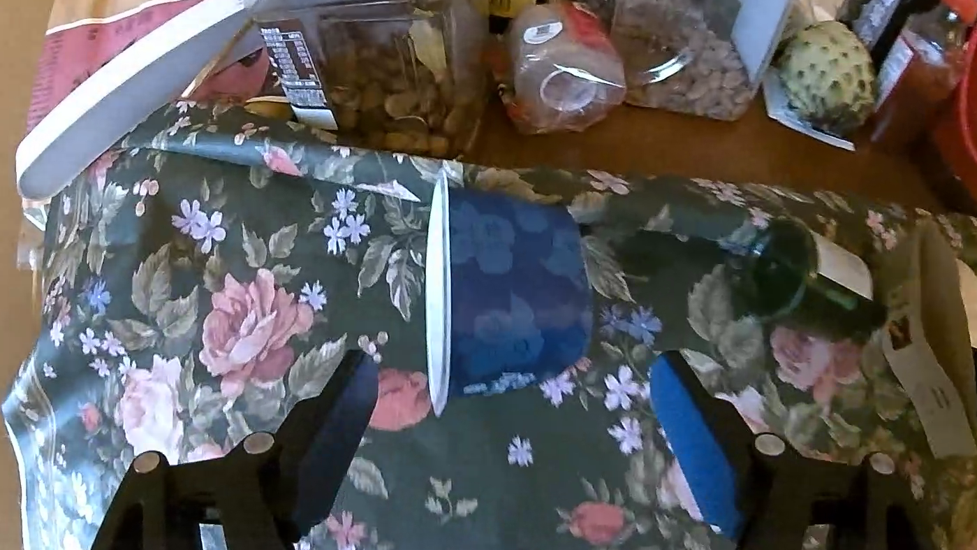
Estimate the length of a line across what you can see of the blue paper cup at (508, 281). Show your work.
True span ~ 5.6 cm
Edges: (507, 195), (510, 389)
Span in pixels = sqrt((510 - 507)**2 + (389 - 195)**2) = 194 px
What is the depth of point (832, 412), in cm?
13.8
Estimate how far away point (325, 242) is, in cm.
17.8
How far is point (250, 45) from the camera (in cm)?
17.5
